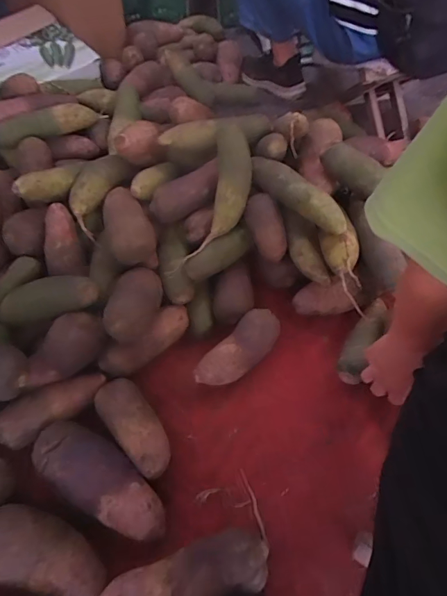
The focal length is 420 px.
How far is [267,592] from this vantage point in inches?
19.57

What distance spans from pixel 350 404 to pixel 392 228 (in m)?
0.389

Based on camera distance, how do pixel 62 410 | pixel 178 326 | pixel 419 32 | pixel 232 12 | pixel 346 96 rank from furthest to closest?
1. pixel 232 12
2. pixel 346 96
3. pixel 419 32
4. pixel 178 326
5. pixel 62 410

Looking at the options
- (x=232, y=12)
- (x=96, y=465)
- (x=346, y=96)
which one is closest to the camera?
(x=96, y=465)

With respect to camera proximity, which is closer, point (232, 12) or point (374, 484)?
point (374, 484)

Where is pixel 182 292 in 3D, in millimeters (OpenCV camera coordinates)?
(-68, -10, 702)

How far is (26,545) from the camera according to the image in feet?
1.588

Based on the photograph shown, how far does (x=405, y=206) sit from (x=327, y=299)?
0.422 m

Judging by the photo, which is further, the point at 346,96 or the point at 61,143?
the point at 346,96

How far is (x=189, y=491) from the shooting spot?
583mm

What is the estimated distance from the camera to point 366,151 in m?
0.933

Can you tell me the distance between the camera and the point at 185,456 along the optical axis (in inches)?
24.03

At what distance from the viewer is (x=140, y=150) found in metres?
0.772

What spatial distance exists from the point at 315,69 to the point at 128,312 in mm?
1146

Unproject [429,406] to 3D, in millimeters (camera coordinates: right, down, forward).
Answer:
(147, 77, 297)

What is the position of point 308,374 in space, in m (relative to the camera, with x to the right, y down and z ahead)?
(0.137, 0.122, 0.671)

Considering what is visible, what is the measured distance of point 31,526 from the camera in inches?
19.61

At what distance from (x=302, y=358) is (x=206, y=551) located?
0.329 metres

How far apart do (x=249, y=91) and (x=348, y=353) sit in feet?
2.910

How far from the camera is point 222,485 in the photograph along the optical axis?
0.583 meters

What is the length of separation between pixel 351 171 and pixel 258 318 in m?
0.292

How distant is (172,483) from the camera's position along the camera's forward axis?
1.939 feet

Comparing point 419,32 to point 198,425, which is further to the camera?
point 419,32
